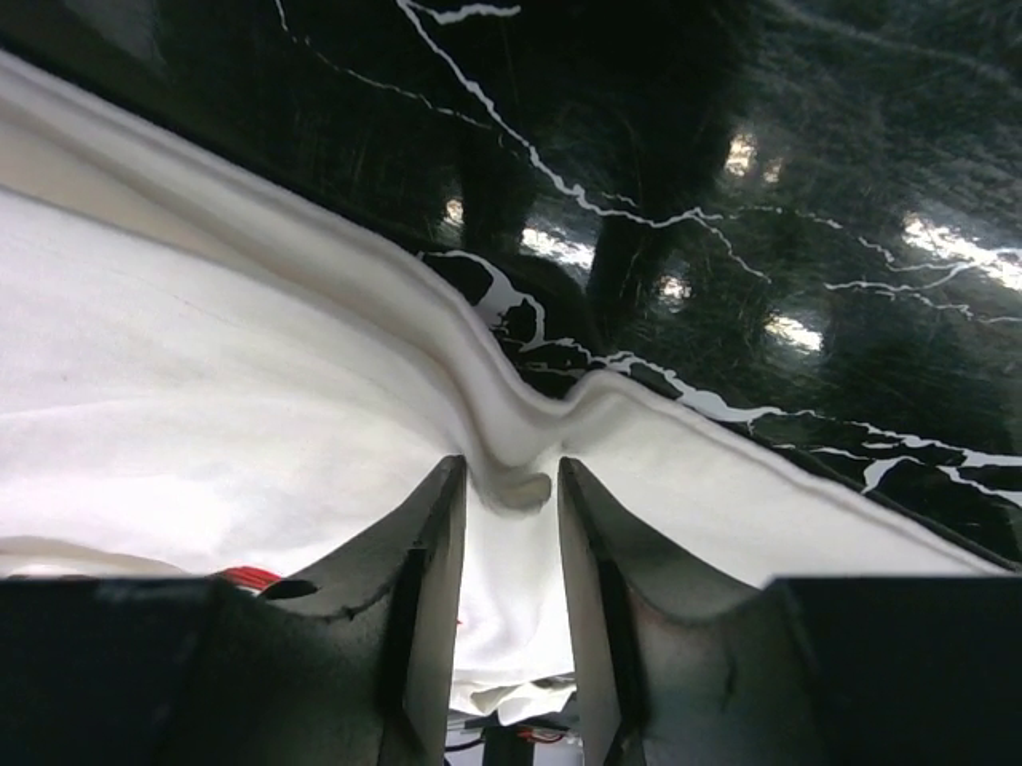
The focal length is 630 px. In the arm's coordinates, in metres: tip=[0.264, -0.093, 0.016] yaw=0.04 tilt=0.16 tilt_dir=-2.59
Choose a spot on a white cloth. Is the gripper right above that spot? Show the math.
White cloth: at (192, 351)
Spot straight below the gripper: (511, 460)
Error right in the image: about -0.068 m
Error up in the image: about 0.031 m
Image right, in the arm's axes = (cos(yaw), sin(yaw)) = (cos(0.04), sin(0.04)) = (0.999, 0.040)
Image up, in the arm's axes = (-sin(yaw), cos(yaw)) = (-0.040, 0.999)
Move = error right * image right + error up * image up = -0.068 * (0.999, 0.040) + 0.031 * (-0.040, 0.999) = (-0.069, 0.028) m
Goal = tip + move = (0.264, -0.093) + (-0.069, 0.028) = (0.195, -0.065) m
Length of the move = sqrt((-0.069)^2 + 0.028^2) = 0.074 m
Lined up (within 0.02 m)? 0.074 >= 0.02, so no
